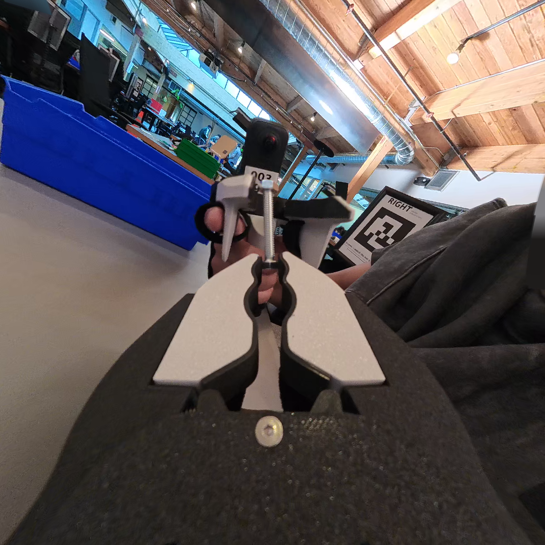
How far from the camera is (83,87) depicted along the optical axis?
60.75 inches

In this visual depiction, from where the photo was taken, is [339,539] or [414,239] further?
[414,239]

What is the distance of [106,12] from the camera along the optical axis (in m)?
4.94

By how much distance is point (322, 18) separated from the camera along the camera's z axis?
319.0 cm

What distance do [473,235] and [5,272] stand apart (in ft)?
1.67

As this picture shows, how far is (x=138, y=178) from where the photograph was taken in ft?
1.12

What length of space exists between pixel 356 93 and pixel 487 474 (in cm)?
432.2

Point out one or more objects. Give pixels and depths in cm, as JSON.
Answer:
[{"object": "grey table", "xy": [59, 295], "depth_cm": 19.6}, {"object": "silver bolt", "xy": [268, 224], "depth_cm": 12.4}, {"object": "blue bin", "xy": [88, 165], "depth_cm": 32.1}]

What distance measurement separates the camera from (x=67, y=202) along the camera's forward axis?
31.9 centimetres

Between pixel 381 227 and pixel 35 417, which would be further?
pixel 381 227

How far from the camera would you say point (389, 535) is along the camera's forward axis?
0.121 feet

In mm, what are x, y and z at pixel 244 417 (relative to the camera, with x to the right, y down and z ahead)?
(-6, 32, 51)

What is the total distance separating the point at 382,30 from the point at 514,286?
4.17m

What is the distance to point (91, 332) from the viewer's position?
186mm

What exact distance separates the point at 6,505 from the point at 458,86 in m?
4.77

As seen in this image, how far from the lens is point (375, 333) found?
76 millimetres

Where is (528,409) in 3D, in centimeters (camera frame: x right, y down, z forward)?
(23.6, 12.6, 21.0)
